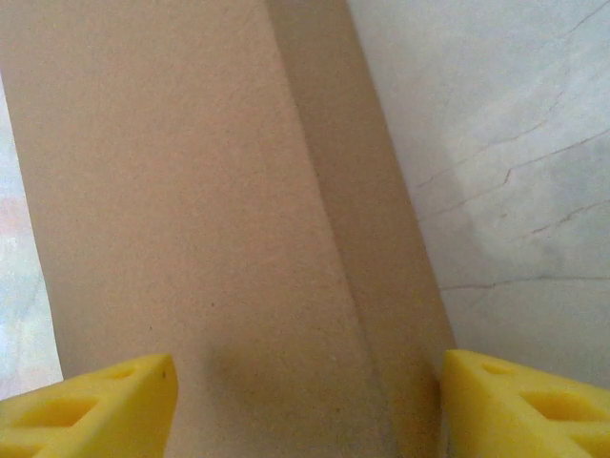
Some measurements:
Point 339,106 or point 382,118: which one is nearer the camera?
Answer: point 339,106
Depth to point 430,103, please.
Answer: 11.1 cm
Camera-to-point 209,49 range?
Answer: 9.1 cm
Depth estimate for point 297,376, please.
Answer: 8.3 cm
